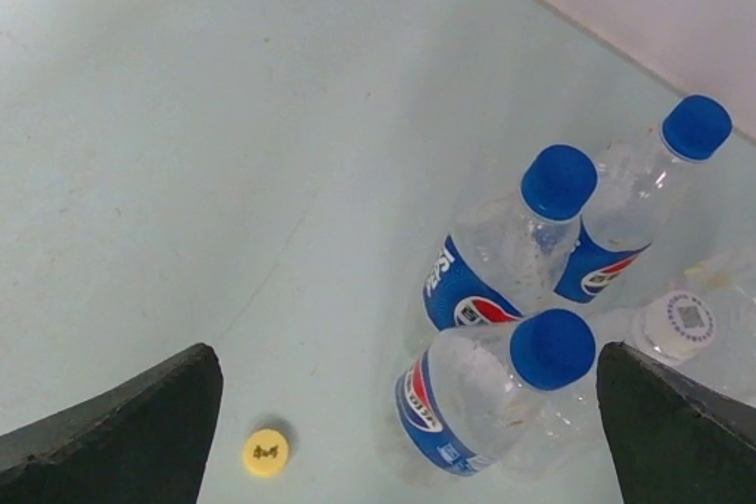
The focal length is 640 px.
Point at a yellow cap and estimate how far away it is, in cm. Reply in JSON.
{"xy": [267, 451], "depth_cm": 41.2}
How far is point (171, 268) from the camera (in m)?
0.458
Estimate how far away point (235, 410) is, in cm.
42.8
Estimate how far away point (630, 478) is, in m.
0.126
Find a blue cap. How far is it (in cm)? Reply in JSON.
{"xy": [553, 341], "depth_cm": 22.7}
